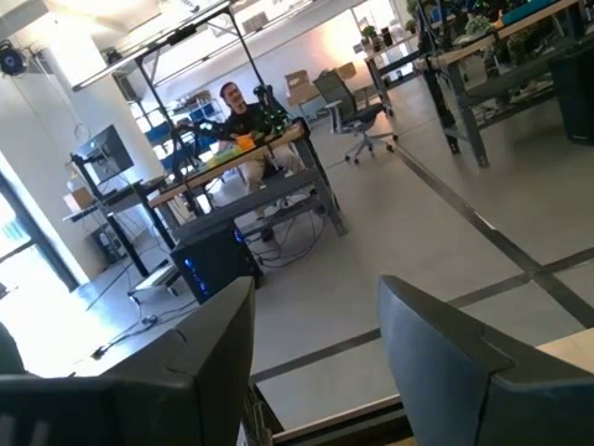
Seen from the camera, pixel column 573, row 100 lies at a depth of 2.759 m.
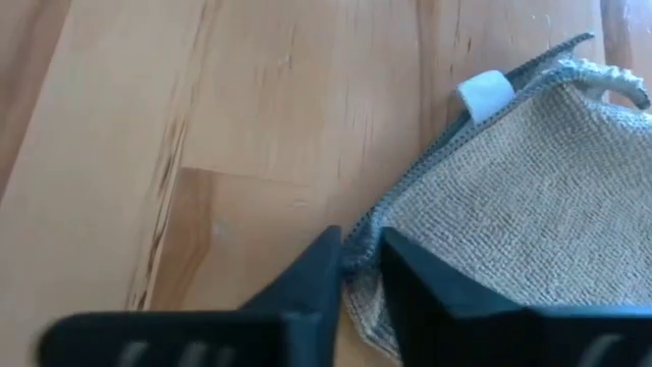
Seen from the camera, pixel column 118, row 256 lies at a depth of 0.085 m.
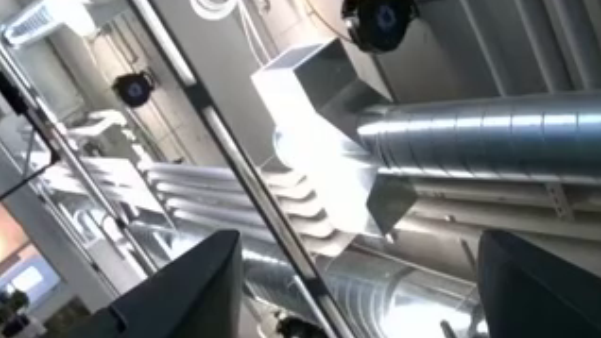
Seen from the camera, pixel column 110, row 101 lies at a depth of 4.230 m.
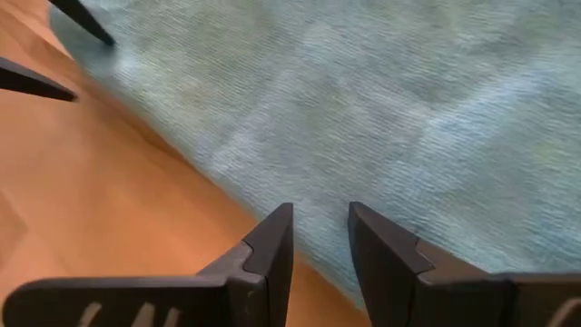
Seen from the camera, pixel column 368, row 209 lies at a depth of 0.098 m.
